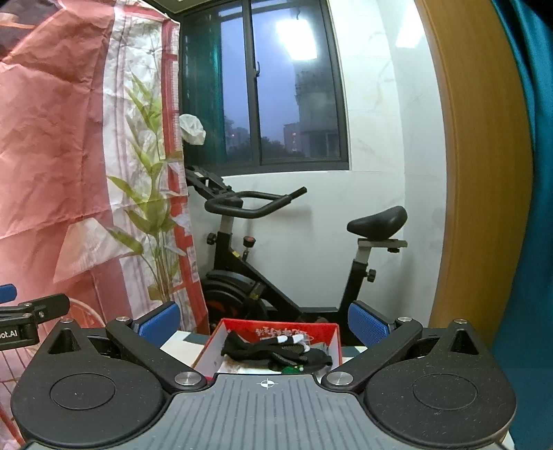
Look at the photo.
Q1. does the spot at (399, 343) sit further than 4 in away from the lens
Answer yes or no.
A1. No

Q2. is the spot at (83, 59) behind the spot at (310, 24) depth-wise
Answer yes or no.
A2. No

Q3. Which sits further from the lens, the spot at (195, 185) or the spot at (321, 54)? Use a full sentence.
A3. Comparing the spot at (195, 185) and the spot at (321, 54), the more distant object is the spot at (321, 54).

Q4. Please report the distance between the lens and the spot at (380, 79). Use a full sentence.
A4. The spot at (380, 79) sits 39.2 in from the camera.

